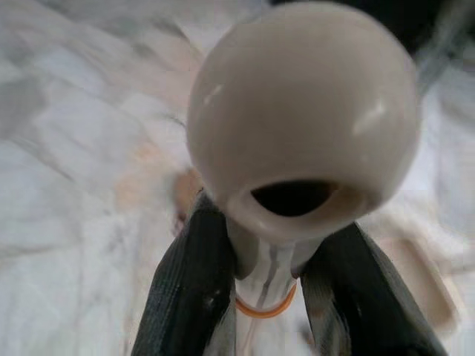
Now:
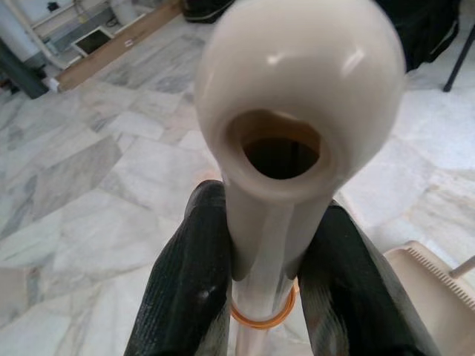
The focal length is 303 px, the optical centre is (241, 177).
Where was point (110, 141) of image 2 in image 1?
[35, 84]
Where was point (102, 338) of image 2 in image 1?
out of view
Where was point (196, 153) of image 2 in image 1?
[138, 121]
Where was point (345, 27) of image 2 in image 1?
moved
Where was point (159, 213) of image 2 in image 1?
[83, 187]
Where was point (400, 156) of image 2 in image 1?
hidden
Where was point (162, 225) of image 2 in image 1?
[85, 202]
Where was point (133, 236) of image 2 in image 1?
[48, 209]
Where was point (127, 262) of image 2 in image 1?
[36, 240]
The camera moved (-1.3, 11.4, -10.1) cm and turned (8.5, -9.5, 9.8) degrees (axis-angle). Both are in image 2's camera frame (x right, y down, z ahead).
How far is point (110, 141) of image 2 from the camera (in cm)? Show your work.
Match in image 1: (35, 84)
Lens distortion: small
With the camera's turn undone = (35, 84) rotated by (-8.5, 9.5, -9.8) degrees = (98, 165)
Parallax in y = 165 - 141 = 24 px
Pixels from centre = 165 - 177 = -12 px
Depth = (focal length * move down - pixels from centre * move ahead) / parallax = (303 * 11.4 - (-12) * (-10.1)) / 24 = (3454.2 - 121.2) / 24 = 3333 / 24 = 138.9 cm
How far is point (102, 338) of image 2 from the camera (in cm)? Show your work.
Match in image 1: out of view, so can't triangulate
Depth ~ 87.4 cm
